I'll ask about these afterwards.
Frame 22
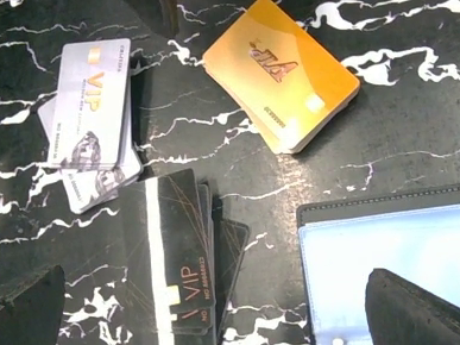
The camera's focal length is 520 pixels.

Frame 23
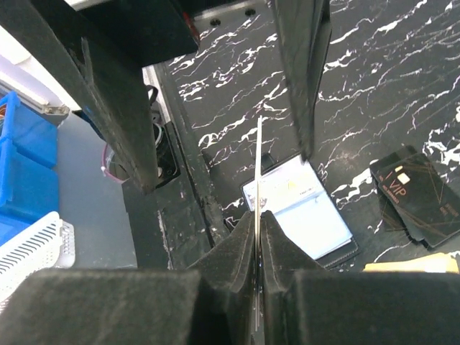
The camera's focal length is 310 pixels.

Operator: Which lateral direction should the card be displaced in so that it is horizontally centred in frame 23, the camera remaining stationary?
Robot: left
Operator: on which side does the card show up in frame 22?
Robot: left
